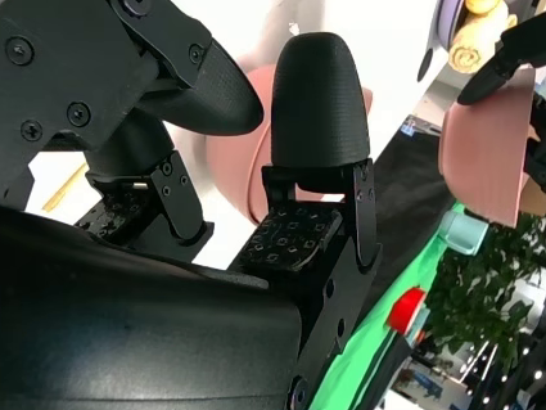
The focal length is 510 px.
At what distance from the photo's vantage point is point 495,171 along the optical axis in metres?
0.332

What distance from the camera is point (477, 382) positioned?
17.027ft

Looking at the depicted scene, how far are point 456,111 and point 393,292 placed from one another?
689mm

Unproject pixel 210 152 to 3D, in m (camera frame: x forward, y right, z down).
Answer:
(0.352, -0.043, -0.036)

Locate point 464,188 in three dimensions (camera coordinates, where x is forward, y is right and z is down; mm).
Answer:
(356, 138, -12)

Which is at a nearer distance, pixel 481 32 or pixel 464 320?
pixel 481 32

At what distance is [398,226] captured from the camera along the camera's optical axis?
1049mm

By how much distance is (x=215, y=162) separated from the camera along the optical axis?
1.139 ft

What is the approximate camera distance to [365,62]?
57.3 cm

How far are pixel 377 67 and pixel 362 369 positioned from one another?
637 millimetres

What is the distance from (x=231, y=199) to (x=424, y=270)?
0.840 meters

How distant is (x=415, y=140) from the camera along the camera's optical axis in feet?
3.692

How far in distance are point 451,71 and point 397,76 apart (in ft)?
4.506

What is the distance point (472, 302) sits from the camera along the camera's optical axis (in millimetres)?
3872

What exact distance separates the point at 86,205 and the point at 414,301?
2.748 ft

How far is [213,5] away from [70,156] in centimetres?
12.3

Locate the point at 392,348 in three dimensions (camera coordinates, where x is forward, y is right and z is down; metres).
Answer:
(1.323, 0.314, 0.377)

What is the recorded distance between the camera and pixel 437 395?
5076 mm

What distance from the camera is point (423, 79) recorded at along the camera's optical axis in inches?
31.54
